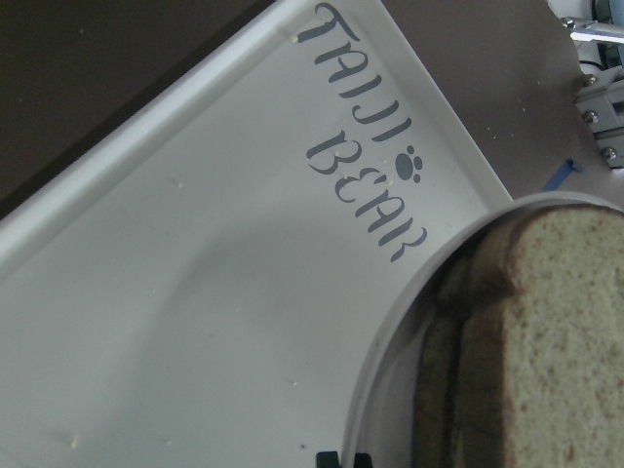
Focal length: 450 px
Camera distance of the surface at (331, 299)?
Maybe 231 millimetres.
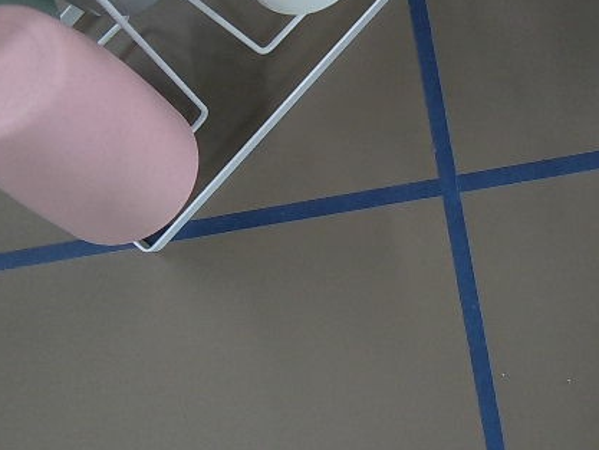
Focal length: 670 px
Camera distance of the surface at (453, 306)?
Maybe 363 millimetres.
